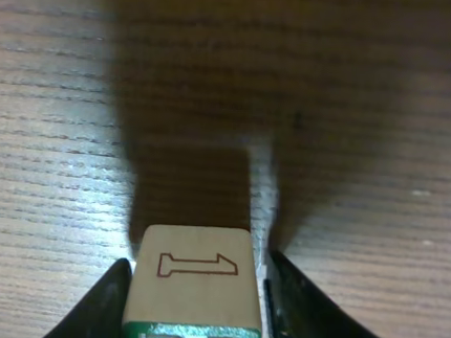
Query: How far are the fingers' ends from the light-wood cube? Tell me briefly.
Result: Distance from the claw tips to the light-wood cube is estimated at 1.7 centimetres.
